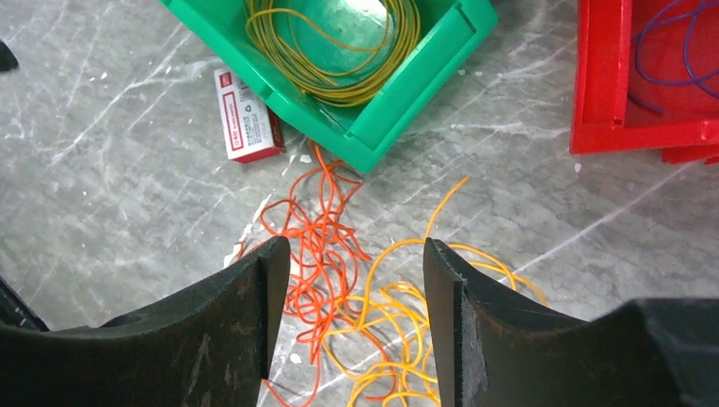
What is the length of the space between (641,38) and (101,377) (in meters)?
0.289

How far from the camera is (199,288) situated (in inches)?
3.82

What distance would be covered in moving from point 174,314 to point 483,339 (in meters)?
0.057

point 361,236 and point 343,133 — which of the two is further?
point 361,236

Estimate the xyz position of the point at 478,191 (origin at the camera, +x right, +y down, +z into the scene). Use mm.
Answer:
(76, -8, 258)

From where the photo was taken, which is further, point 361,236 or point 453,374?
point 361,236

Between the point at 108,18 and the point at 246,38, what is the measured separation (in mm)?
157

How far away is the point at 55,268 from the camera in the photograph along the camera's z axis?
14.31 inches

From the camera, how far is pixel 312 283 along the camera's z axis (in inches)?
11.38

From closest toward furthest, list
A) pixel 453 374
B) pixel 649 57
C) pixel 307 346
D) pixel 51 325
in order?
pixel 453 374 → pixel 649 57 → pixel 307 346 → pixel 51 325

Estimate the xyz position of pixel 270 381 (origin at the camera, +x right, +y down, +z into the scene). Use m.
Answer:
(-0.064, 0.128, 0.298)

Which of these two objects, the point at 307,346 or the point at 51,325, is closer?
the point at 307,346

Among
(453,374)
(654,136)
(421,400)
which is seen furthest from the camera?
(421,400)

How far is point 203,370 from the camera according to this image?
0.074 m

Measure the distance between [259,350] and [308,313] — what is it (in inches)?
7.22

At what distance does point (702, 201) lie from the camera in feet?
0.727

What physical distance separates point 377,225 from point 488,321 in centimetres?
20.7

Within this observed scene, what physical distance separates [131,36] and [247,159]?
6.41 inches

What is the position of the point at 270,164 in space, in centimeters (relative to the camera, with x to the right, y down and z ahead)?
(-6.5, -2.9, 30.3)

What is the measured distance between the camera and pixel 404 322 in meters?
0.270

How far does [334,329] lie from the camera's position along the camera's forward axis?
284mm

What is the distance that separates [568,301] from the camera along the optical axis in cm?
24.1

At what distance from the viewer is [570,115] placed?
24.3cm
